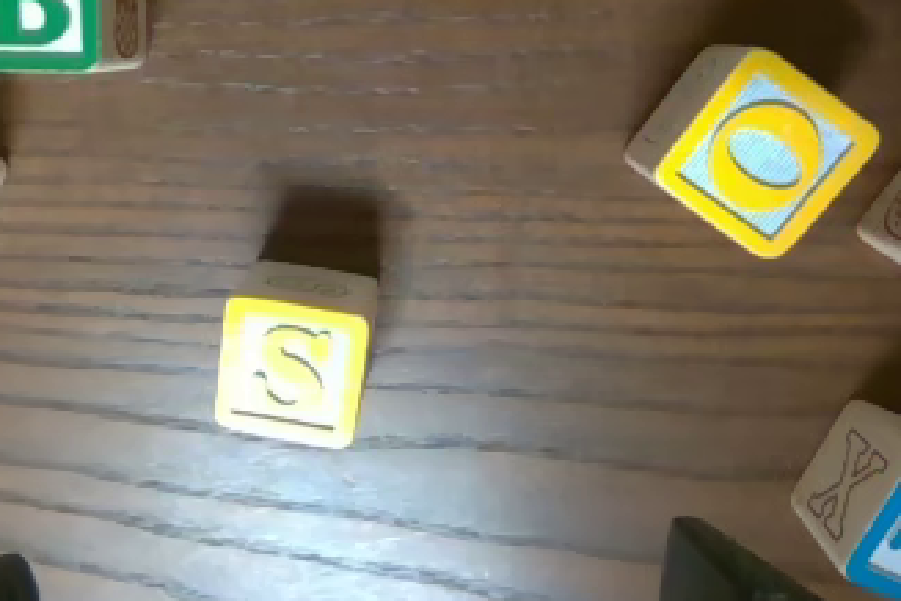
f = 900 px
The gripper's maximum opening is 1.6 cm. Is the yellow cube at (753, 147) too wide to go between the fingers?
Answer:
yes
Determine whether the yellow cube at (753, 147) must move left or right to become horizontally centred in the image.
Answer:
left
